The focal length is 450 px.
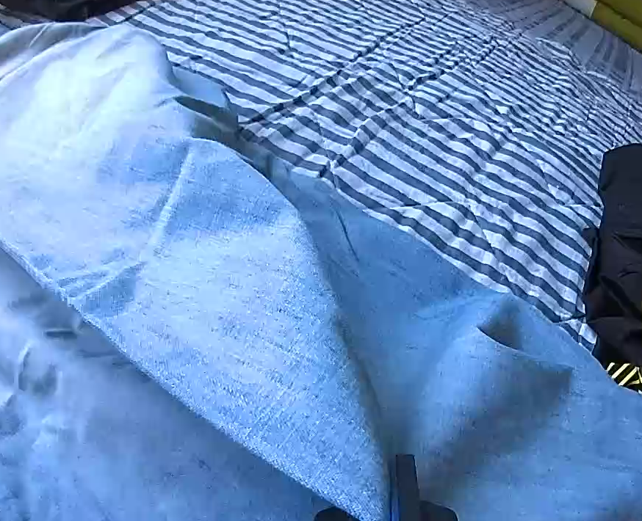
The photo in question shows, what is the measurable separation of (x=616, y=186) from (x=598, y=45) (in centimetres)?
69.2

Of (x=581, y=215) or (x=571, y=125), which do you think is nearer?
(x=581, y=215)

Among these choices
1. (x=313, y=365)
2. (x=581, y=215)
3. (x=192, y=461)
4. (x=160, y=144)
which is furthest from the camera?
(x=581, y=215)

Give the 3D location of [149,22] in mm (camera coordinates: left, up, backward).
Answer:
(190, 265, -431)

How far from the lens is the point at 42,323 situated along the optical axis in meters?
0.20

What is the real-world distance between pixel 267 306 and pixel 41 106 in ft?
0.81

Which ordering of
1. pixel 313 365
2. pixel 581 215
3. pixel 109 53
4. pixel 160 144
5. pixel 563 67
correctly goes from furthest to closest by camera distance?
pixel 563 67
pixel 581 215
pixel 109 53
pixel 160 144
pixel 313 365

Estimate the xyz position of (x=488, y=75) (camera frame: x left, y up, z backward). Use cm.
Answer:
(-17.9, 21.7, -47.1)

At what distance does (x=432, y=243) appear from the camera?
292 millimetres

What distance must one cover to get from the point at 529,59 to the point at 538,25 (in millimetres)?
283

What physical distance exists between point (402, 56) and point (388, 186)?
0.720 feet

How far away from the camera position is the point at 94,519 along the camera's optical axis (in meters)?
0.16

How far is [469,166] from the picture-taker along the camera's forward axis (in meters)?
0.35

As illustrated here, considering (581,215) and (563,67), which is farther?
(563,67)

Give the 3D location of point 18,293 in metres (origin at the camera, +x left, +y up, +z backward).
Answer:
(0.158, -0.008, -0.203)

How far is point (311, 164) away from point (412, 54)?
0.771 ft

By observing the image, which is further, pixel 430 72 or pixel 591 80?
pixel 591 80

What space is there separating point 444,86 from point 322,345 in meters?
0.36

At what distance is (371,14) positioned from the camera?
52.2 cm

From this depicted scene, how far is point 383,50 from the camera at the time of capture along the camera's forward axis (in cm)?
45.5

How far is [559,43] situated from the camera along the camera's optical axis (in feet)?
2.26

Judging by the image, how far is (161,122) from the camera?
227 millimetres

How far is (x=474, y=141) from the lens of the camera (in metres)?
0.38
